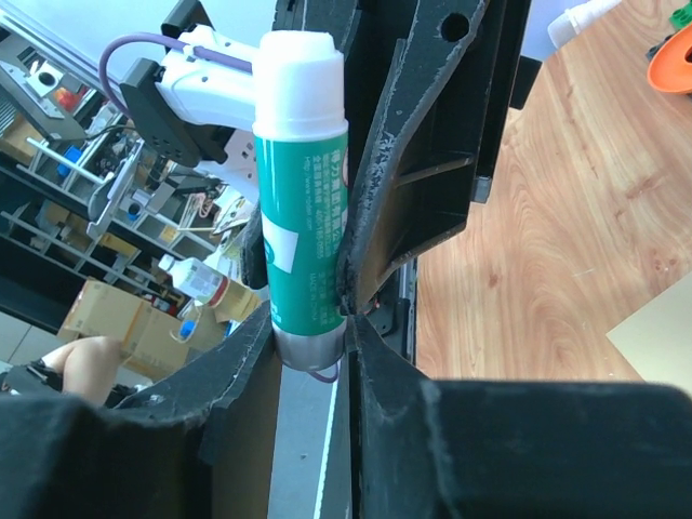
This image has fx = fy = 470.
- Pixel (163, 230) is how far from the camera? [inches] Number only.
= 167.6
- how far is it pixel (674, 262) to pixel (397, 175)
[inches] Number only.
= 14.4
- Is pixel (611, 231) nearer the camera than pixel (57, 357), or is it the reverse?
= pixel (611, 231)
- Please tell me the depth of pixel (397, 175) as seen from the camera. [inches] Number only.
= 4.8
